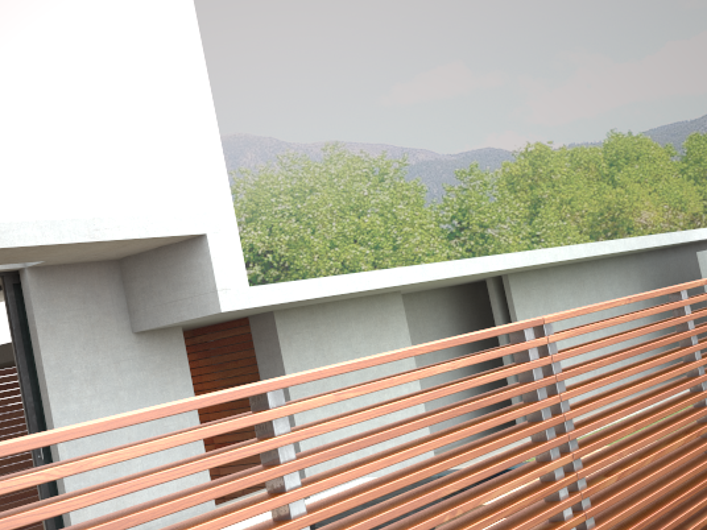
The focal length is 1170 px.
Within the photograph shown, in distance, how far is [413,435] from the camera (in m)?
18.5

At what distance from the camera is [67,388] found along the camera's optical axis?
43.2 feet

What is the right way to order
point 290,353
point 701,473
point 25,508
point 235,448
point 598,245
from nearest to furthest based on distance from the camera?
1. point 25,508
2. point 235,448
3. point 701,473
4. point 290,353
5. point 598,245

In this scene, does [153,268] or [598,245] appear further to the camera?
[598,245]

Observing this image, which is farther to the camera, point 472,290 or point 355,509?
point 472,290

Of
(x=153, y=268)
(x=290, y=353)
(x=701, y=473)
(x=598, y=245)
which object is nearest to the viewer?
(x=701, y=473)

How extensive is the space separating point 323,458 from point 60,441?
3.48 ft

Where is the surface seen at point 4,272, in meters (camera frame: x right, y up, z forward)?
(-3.94, -0.09, 12.99)

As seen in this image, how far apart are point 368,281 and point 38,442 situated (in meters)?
12.9

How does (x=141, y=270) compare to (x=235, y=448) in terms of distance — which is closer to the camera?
(x=235, y=448)

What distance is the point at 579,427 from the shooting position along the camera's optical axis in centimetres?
525

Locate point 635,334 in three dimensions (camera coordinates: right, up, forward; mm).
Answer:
(1402, -346, 5892)

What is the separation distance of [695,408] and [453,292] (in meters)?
16.7

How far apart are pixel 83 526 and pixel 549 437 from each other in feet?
8.38

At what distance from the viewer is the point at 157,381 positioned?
563 inches

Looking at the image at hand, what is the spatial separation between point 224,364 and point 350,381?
1.89m

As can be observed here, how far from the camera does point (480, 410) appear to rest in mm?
23219

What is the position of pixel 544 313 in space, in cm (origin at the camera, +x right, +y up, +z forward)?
(371, -94, 2298)

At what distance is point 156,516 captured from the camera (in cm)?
310

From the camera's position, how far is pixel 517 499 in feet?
15.5

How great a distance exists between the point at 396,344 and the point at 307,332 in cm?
222

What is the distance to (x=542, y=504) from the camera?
5.00m

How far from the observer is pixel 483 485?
4672 millimetres
